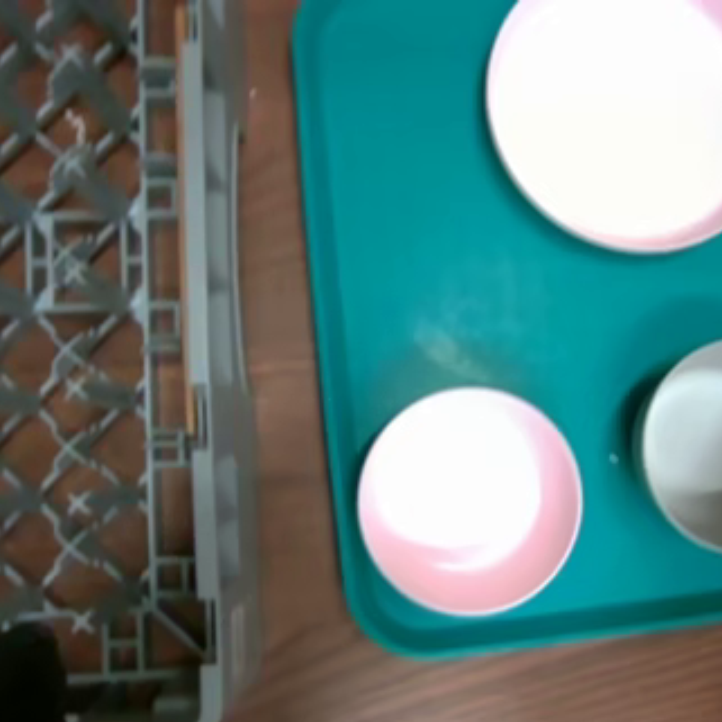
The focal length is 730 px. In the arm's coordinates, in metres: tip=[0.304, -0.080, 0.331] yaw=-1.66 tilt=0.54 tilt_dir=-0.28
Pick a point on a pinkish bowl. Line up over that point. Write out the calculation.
Pinkish bowl: pixel (471, 491)
Where the gripper would land: (349, 510)
Offset right in the image ≈ 0.072 m
Offset up in the image ≈ 0.010 m
Image right, in the arm's axes = (cos(yaw), sin(yaw)) = (cos(-1.66), sin(-1.66)) = (-0.089, -0.996)
Image up, in the arm's axes = (-sin(yaw), cos(yaw)) = (0.996, -0.089)
Move = offset right · image right + offset up · image up = 0.072 · (-0.089, -0.996) + 0.010 · (0.996, -0.089) = (0.004, -0.073) m
Goal = tip + move = (0.304, -0.080) + (0.004, -0.073) = (0.308, -0.153) m
Length of the move = √(0.004² + (-0.073)²) = 0.073 m
Lined up to begin with (within 0.02 m)? 0.073 ≥ 0.02, so no
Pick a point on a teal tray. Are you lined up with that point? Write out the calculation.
Teal tray: pixel (466, 295)
Where the gripper would land: (349, 510)
Offset right in the image ≈ 0.069 m
Offset up in the image ≈ 0.128 m
Image right, in the arm's axes = (cos(yaw), sin(yaw)) = (cos(-1.66), sin(-1.66)) = (-0.089, -0.996)
Image up, in the arm's axes = (-sin(yaw), cos(yaw)) = (0.996, -0.089)
Move = offset right · image right + offset up · image up = 0.069 · (-0.089, -0.996) + 0.128 · (0.996, -0.089) = (0.121, -0.080) m
Goal = tip + move = (0.304, -0.080) + (0.121, -0.080) = (0.425, -0.160) m
Length of the move = √(0.121² + (-0.080)²) = 0.145 m
Lined up (within 0.02 m)? 0.145 ≥ 0.02, so no
